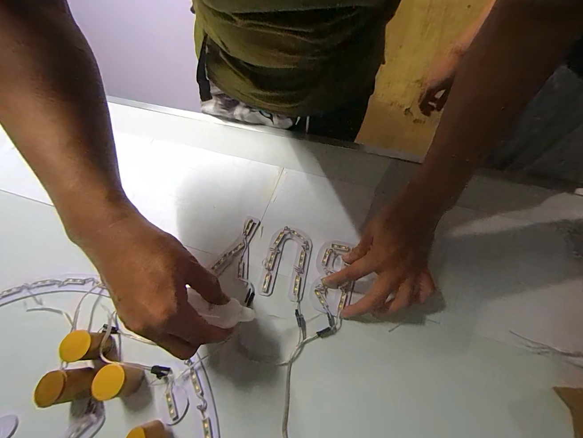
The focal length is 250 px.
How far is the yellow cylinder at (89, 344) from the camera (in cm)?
31.1
